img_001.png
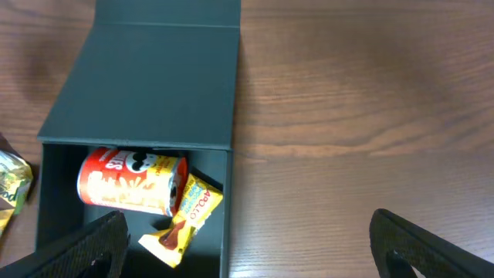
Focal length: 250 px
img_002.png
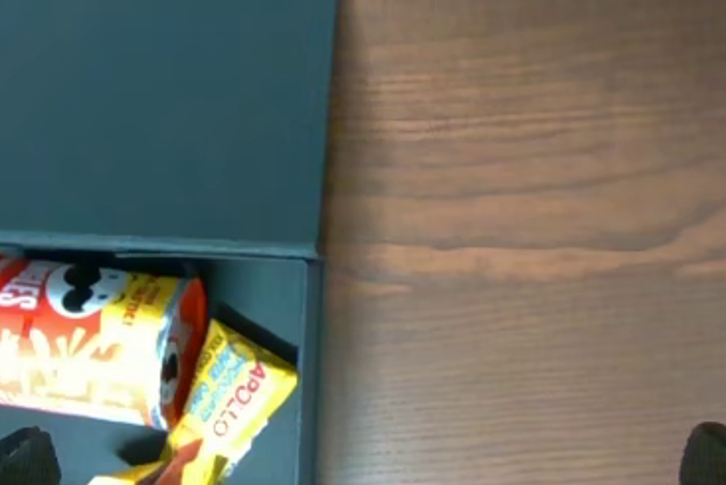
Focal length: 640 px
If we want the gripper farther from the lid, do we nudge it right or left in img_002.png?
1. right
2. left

1

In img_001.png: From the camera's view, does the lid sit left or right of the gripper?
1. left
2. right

1

